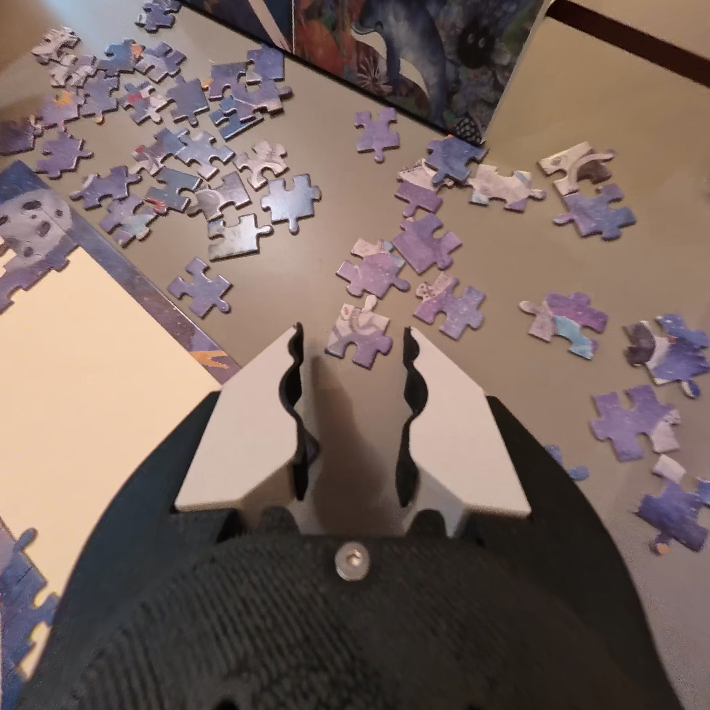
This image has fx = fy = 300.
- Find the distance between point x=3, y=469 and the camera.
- Approximately 163 mm
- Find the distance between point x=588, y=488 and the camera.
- Approximately 138 mm
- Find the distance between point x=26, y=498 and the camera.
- Approximately 158 mm
